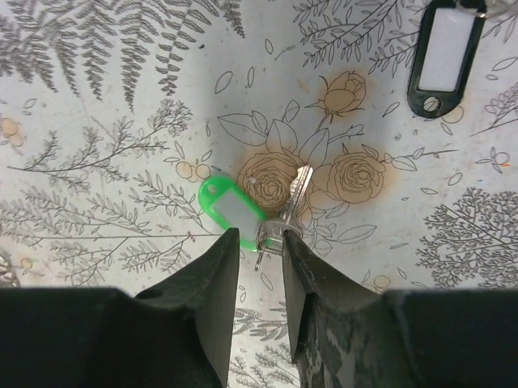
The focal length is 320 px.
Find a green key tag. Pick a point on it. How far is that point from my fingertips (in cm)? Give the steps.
Where the fingertips would meet: at (260, 237), depth ≈ 14.9 cm
Green key tag: at (225, 204), depth ≈ 16.7 cm
Ahead = object depth - fingertip depth = 16.7 - 14.9 = 1.8 cm
Right of the fingertips ≈ -1.9 cm
Down from the fingertips ≈ -1.5 cm
Distance = sqrt(ahead^2 + right^2 + down^2) = sqrt(1.8^2 + (-1.9)^2 + (-1.5)^2) = 3.0 cm
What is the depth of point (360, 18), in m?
0.128
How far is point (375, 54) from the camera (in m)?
0.132
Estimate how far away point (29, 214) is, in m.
0.195
